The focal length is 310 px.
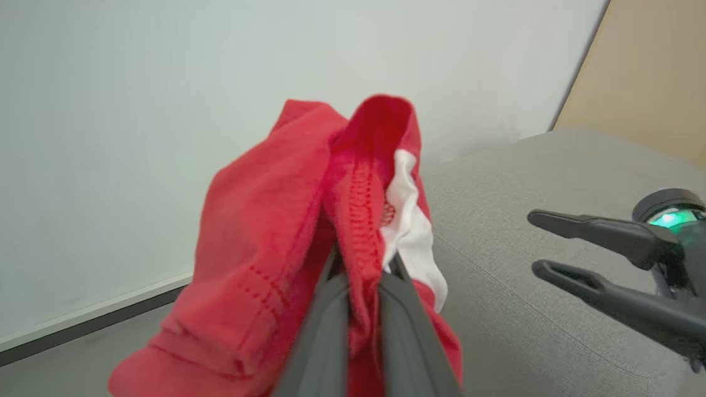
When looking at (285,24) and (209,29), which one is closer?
(209,29)

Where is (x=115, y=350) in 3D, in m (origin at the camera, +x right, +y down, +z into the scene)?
(-0.496, 0.317, 0.613)

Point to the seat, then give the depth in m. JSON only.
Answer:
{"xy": [552, 328], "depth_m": 0.400}

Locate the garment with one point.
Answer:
[268,265]

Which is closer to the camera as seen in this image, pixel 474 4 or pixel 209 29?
pixel 209 29

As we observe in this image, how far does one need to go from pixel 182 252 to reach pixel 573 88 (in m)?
1.779

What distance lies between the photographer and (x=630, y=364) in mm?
355

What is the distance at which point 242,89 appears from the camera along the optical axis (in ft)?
1.971

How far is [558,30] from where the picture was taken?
3.850 feet

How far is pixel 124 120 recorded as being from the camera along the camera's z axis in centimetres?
50.9

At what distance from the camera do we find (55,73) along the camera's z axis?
0.428 m

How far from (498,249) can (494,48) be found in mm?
793

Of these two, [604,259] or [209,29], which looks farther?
[209,29]

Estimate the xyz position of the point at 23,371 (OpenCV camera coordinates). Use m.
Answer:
(-0.644, 0.338, 0.550)

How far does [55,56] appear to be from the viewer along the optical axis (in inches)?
16.58

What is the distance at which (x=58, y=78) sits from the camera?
433mm

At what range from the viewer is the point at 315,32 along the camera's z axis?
0.631m

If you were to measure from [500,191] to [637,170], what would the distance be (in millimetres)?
451

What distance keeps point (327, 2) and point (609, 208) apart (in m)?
0.684
